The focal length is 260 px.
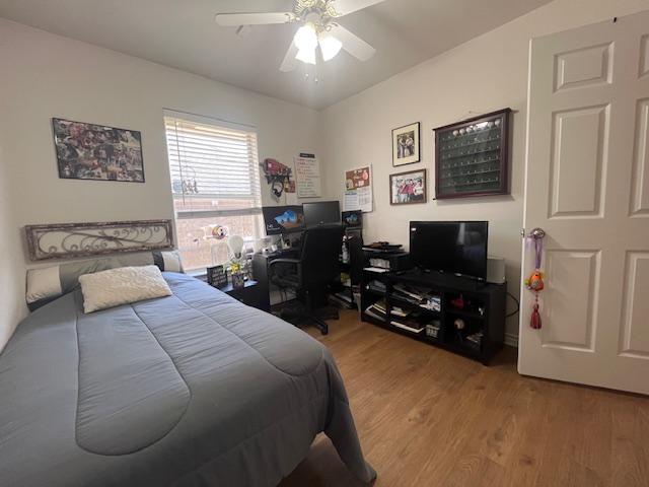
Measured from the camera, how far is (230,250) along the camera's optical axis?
2.74m

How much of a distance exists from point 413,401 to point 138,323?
1554 mm

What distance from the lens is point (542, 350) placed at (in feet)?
5.53

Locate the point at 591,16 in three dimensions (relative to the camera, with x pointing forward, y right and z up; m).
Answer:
(1.65, 1.67, 1.42)

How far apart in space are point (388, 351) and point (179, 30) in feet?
9.39

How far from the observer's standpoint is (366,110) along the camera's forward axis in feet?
9.79

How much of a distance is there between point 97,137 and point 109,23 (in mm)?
771

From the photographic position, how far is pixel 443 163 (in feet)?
7.68

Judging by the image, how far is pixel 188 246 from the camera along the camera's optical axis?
102 inches

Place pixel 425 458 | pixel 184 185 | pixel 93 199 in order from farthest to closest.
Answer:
1. pixel 184 185
2. pixel 93 199
3. pixel 425 458

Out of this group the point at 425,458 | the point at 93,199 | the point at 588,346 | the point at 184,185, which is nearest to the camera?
the point at 425,458

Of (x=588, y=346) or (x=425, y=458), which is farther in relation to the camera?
(x=588, y=346)

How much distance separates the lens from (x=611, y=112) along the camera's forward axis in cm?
143

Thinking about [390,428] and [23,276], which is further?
[23,276]

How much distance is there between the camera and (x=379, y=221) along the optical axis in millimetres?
2990

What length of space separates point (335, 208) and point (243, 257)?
3.92 feet

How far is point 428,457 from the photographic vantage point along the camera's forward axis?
121cm

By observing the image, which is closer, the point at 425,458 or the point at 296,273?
the point at 425,458

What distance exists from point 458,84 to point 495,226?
4.05ft

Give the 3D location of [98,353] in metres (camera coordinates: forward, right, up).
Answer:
(0.99, -0.85, -0.42)

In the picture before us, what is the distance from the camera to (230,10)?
171 centimetres

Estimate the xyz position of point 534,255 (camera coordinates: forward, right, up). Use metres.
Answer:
(1.65, 1.32, -0.07)

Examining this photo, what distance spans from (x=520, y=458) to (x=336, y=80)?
3154 mm
